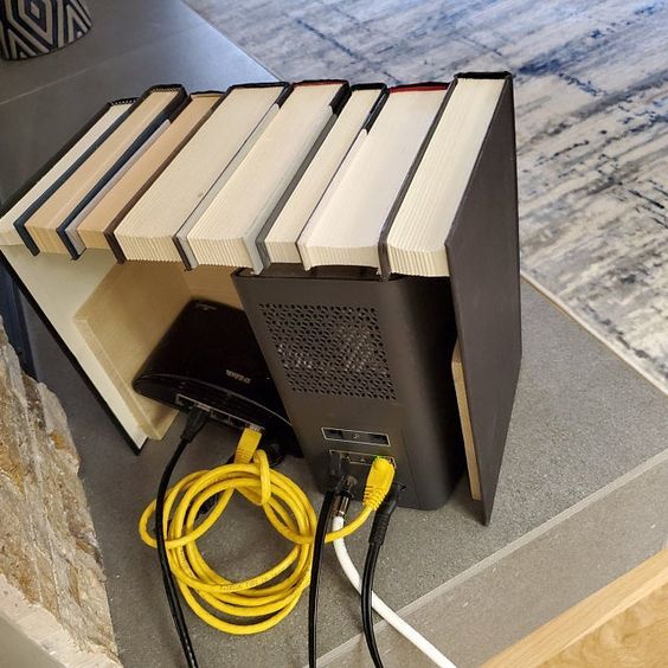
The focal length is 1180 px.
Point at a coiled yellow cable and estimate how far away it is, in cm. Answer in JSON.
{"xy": [278, 514], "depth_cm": 85.6}
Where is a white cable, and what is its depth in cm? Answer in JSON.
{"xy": [384, 607], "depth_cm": 79.6}
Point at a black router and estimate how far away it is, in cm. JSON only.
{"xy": [217, 372], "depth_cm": 90.3}
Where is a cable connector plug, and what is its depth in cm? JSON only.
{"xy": [385, 514], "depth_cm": 81.6}
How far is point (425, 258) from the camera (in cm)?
65.7
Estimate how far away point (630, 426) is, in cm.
87.3
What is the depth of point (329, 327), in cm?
72.1
